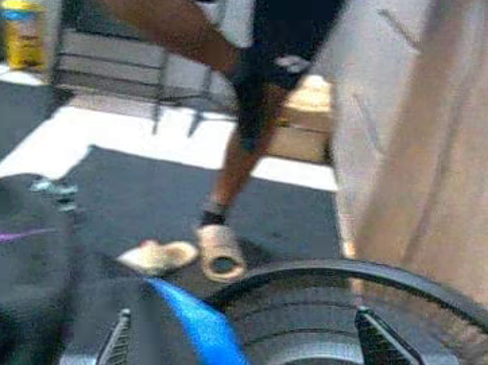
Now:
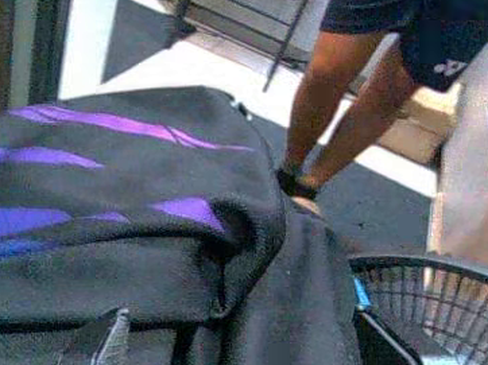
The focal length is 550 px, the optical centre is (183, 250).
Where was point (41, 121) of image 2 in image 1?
out of view
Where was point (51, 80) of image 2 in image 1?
out of view
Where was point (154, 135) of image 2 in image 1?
out of view
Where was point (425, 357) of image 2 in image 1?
on the gripper
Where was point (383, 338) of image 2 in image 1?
on the gripper
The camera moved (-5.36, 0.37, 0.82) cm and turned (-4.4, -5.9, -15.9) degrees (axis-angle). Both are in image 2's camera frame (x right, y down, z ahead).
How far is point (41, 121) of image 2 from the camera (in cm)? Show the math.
Match in image 1: out of view, so can't triangulate
Estimated depth ≈ 22.5 cm
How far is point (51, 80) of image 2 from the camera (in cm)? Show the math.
Match in image 1: out of view, so can't triangulate
Estimated depth ≈ 113.4 cm
